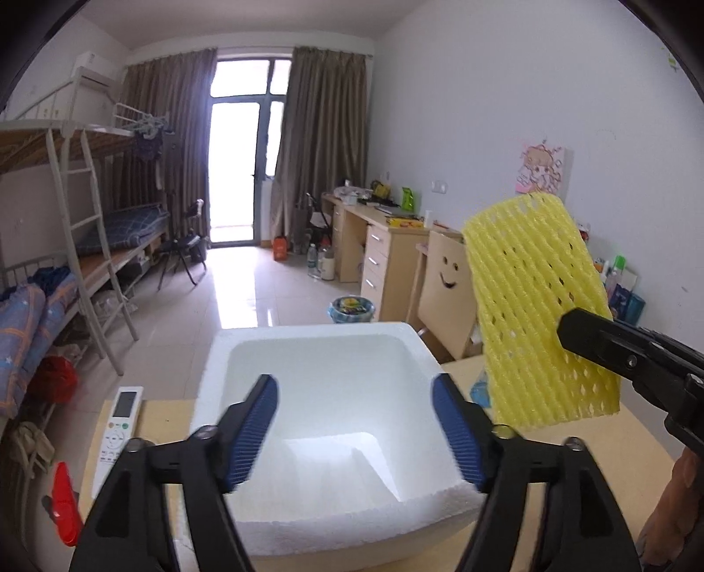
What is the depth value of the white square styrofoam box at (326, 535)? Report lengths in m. 0.085 m
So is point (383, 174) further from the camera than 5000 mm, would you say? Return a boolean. false
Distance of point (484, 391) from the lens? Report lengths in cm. 36.0 cm
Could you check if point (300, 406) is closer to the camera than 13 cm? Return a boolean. false
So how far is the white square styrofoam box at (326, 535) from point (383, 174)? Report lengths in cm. 309.4 cm
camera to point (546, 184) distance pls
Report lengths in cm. 101.1 cm
